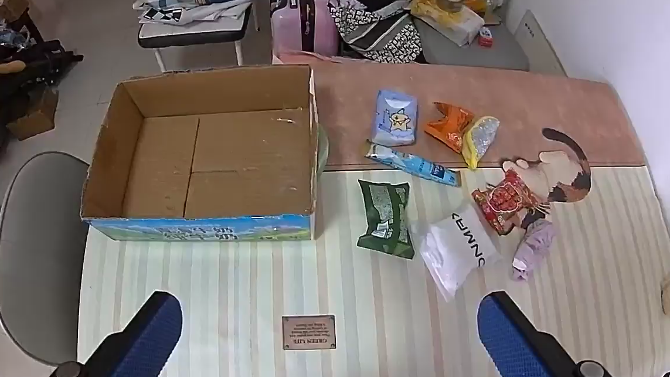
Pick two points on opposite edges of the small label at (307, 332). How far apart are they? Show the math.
Actual span ~ 7.7 cm
Endpoints: (282, 333), (335, 331)
Apparent span = sqrt((335 - 282)**2 + (333 - 331)**2) = 53 px
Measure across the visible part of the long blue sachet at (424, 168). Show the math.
Actual span ~ 16.3 cm
Endpoints: (369, 150), (459, 181)
Apparent span = sqrt((459 - 369)**2 + (181 - 150)**2) = 95 px
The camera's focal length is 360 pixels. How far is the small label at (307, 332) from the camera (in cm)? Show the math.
Depth = focal length * actual span / apparent span = 360 * 7.7 / 53 = 52.3 cm
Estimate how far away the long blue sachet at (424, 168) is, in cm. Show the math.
Depth = focal length * actual span / apparent span = 360 * 16.3 / 95 = 61.8 cm
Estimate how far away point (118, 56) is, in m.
1.713
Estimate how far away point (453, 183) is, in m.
0.585
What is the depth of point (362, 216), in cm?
57.0
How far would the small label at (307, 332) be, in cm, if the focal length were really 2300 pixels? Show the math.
Depth = focal length * actual span / apparent span = 2300 * 7.7 / 53 = 334.2 cm
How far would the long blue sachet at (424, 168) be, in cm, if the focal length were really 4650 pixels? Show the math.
Depth = focal length * actual span / apparent span = 4650 * 16.3 / 95 = 797.8 cm
